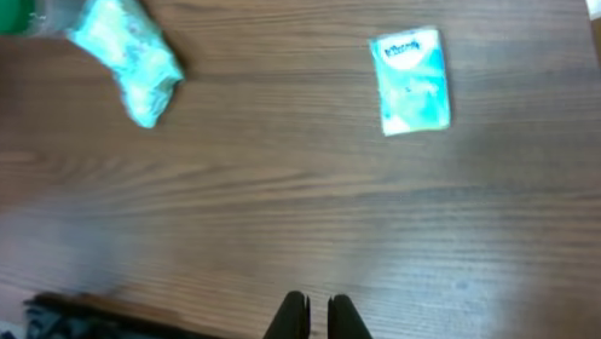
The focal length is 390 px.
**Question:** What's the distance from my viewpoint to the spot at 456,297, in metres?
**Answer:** Looks like 0.336 m.

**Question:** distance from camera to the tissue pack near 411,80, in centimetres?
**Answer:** Close to 28.5 cm.

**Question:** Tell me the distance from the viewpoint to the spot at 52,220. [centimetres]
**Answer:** About 52.6 cm.

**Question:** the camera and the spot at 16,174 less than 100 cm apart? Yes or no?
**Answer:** yes

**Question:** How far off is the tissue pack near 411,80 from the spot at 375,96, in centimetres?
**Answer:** It comes to 4.6 cm.

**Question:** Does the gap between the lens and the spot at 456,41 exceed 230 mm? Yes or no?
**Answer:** yes

